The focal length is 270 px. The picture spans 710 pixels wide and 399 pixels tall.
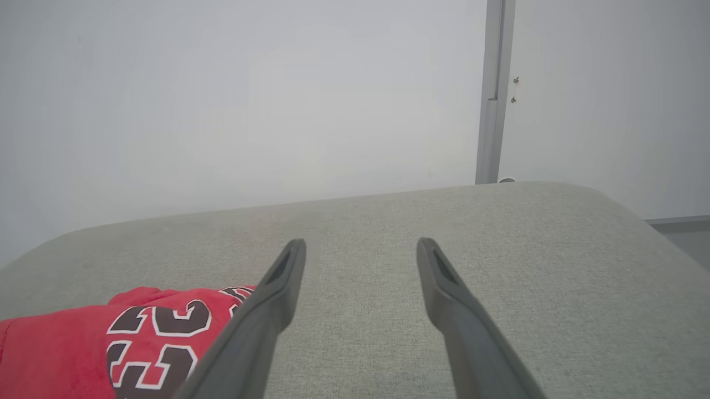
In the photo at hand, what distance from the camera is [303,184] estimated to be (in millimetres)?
676

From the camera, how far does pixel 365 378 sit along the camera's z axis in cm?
20.7

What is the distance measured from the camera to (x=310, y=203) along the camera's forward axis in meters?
0.473

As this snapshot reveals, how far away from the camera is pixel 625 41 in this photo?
0.563 meters

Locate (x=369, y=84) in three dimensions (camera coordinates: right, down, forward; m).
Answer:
(0.031, -0.240, 0.561)

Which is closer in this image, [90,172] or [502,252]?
[502,252]

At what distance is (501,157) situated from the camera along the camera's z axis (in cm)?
69.6

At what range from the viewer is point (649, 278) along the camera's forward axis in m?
0.241

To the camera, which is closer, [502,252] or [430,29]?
[502,252]

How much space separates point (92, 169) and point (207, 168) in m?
0.310

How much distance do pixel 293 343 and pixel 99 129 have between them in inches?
28.84

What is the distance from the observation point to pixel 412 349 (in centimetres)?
22.0

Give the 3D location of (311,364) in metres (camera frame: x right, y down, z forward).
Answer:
(-0.036, 0.135, 0.222)

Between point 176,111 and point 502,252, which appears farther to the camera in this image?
point 176,111

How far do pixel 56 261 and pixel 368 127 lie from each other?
2.208 feet

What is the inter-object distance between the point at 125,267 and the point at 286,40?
0.484 meters

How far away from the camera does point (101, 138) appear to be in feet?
2.073

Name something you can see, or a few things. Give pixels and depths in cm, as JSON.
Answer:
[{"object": "garment", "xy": [110, 343], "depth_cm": 20.2}]
